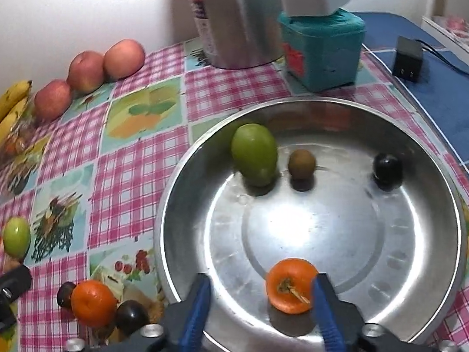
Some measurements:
Input: To list the orange tangerine near (290, 285) ahead of the dark fruit near (387, 170) when naming things across the image from one edge to the other, which edge, left or right, do you begin at?
Output: left
Input: If this photo were turned upside down, which would then appear higher in it: the orange tangerine near (290, 285) or the green fruit near (254, 155)?
Output: the orange tangerine
Input: Which way would a fan aimed from the dark fruit near (387, 170) at the small brown fruit near (301, 163) push the air, left or right as seen by the camera?
Output: left
